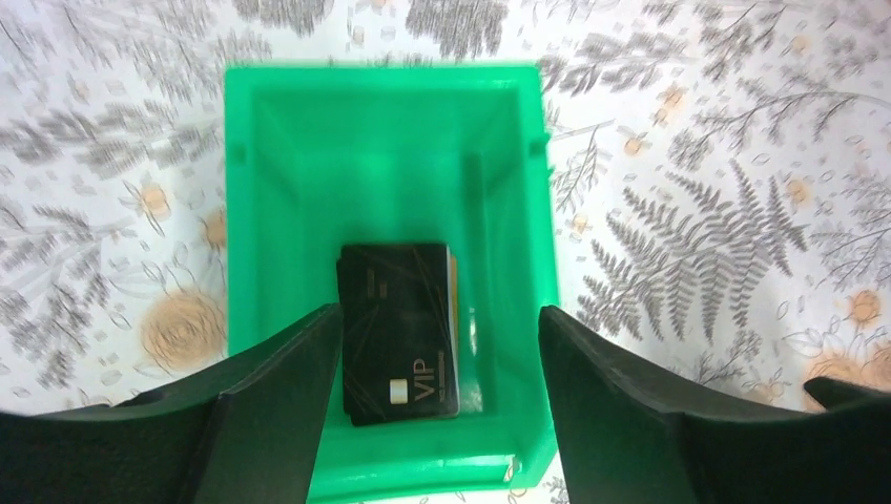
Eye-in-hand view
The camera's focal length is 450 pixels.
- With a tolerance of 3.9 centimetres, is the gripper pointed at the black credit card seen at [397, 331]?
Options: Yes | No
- No
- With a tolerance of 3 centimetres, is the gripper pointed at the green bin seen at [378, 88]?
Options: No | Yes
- No
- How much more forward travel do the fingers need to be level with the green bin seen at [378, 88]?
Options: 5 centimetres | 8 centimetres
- 8 centimetres
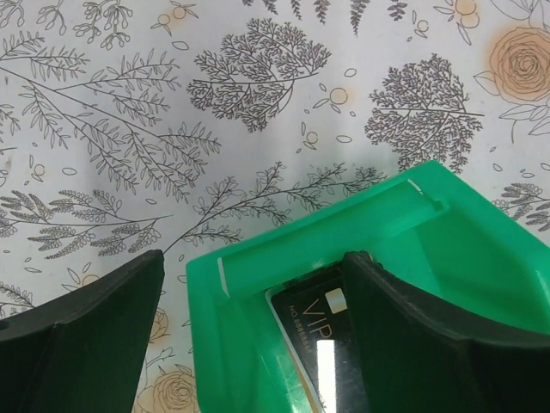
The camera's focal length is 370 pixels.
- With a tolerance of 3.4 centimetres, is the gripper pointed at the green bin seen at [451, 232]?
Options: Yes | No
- No
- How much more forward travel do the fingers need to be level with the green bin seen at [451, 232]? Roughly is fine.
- 1 centimetre
